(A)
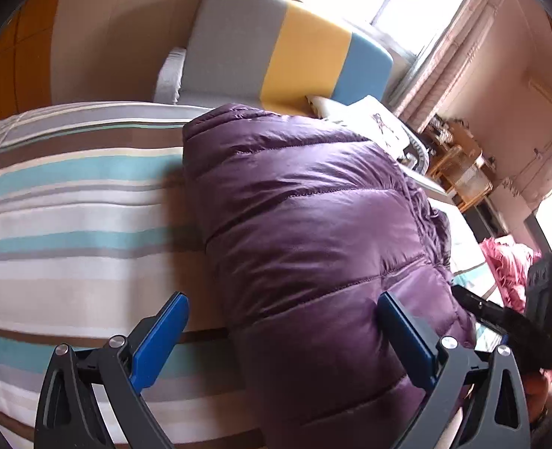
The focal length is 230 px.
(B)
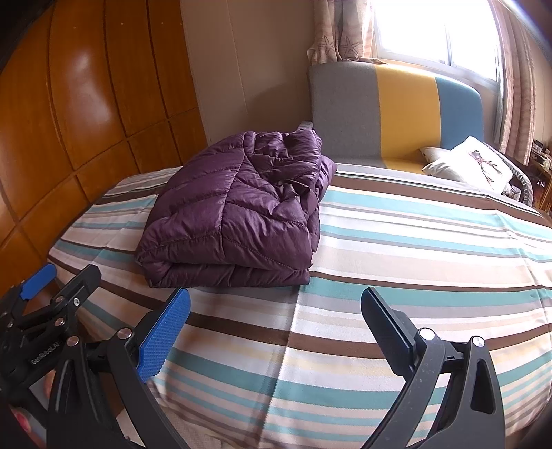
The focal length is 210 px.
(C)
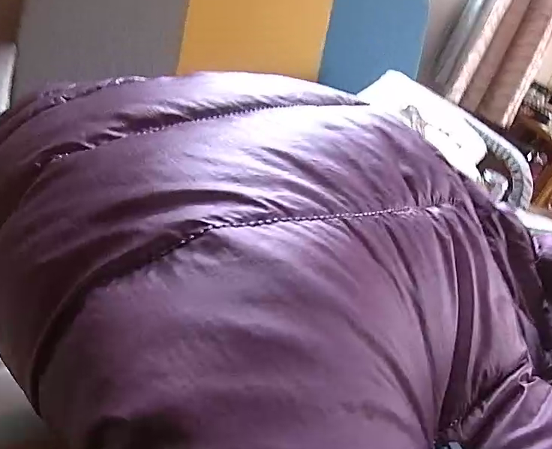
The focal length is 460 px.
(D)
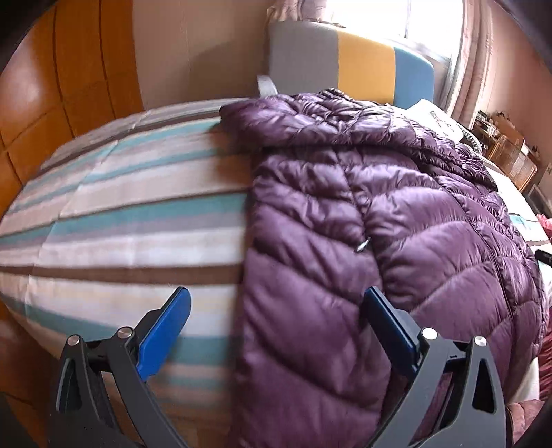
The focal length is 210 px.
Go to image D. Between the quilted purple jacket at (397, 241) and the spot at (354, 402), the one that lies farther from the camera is the quilted purple jacket at (397, 241).
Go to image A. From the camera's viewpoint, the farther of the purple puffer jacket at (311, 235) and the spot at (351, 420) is the purple puffer jacket at (311, 235).
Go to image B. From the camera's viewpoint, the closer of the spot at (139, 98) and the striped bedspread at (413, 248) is the striped bedspread at (413, 248).
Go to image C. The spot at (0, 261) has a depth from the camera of 10.7 centimetres.
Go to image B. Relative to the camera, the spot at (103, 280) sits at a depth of 27.8 centimetres.
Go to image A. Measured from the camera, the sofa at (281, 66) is 90.6 centimetres away.
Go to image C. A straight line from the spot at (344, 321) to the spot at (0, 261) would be 9.0 centimetres long.
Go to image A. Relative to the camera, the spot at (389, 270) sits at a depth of 13.2 centimetres.
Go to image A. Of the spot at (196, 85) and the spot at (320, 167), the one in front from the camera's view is the spot at (320, 167).
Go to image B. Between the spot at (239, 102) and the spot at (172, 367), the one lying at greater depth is the spot at (239, 102).
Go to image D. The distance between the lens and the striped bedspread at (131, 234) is 16.0 centimetres.
